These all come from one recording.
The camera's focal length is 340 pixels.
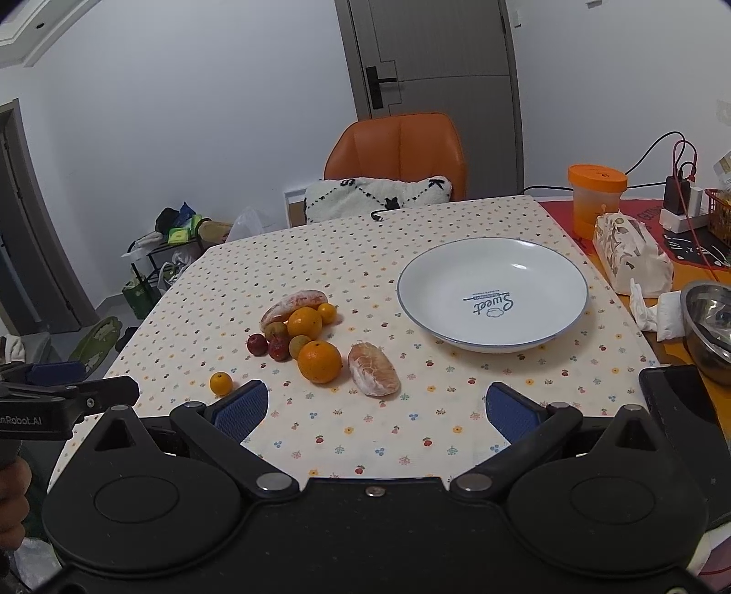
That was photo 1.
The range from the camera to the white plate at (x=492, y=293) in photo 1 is 38.4 cm.
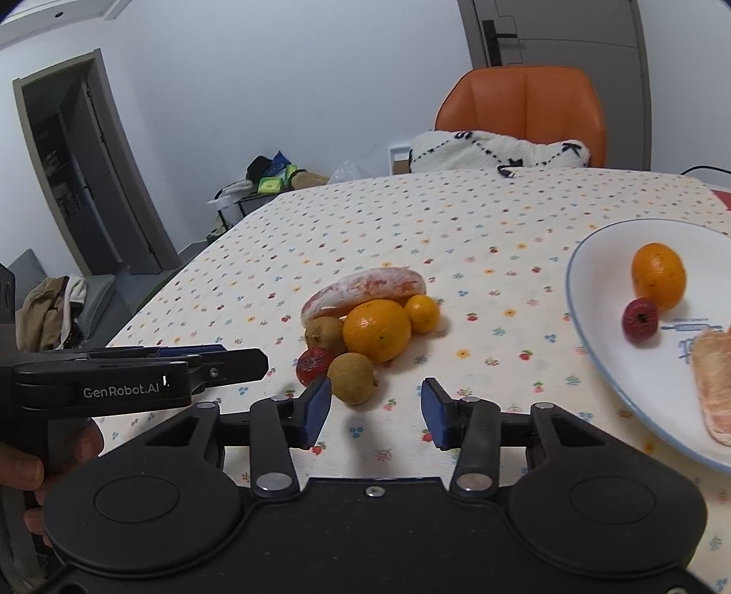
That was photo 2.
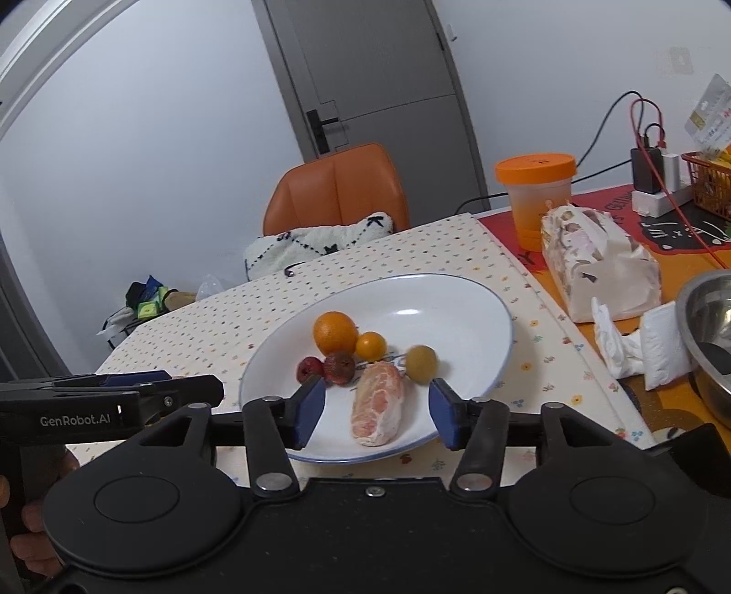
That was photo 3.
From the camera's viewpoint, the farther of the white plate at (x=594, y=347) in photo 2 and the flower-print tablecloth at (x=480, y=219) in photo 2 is the flower-print tablecloth.
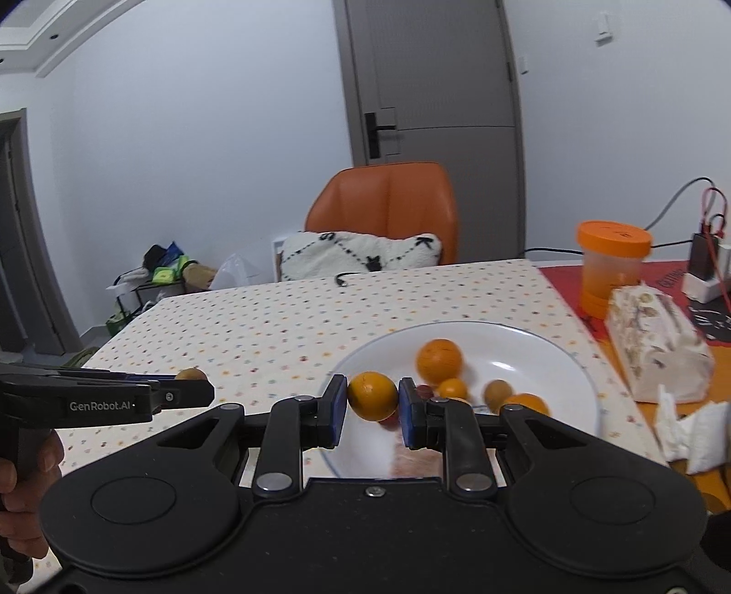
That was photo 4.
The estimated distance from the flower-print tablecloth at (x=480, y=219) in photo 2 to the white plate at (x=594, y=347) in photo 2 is 22.3 cm.
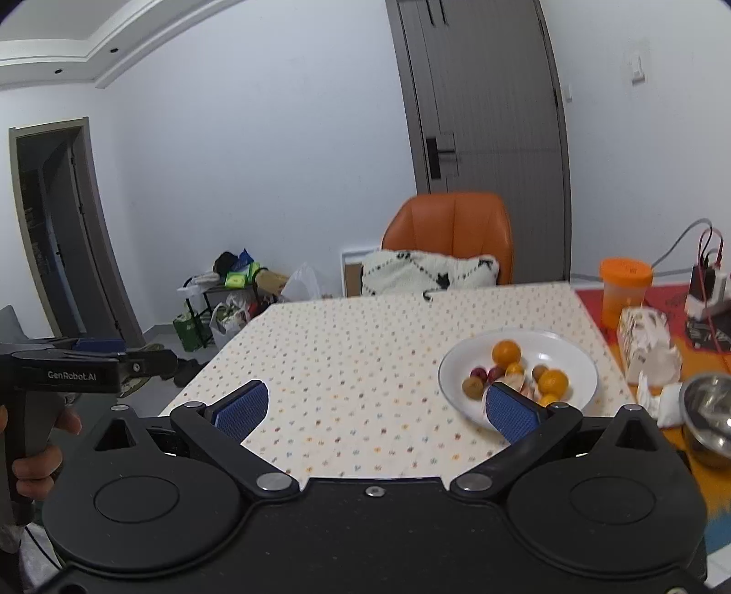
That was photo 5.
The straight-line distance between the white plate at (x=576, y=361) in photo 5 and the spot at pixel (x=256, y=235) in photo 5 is 205.6 cm.
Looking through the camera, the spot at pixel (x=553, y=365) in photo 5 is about 42.2 cm away.
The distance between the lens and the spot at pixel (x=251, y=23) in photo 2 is 133.4 cm.
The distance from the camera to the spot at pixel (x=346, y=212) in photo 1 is 100.5 cm.
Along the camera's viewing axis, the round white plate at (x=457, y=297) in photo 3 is 28.2 cm out.
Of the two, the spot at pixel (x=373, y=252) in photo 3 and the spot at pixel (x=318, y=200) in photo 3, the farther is the spot at pixel (x=318, y=200) in photo 3.
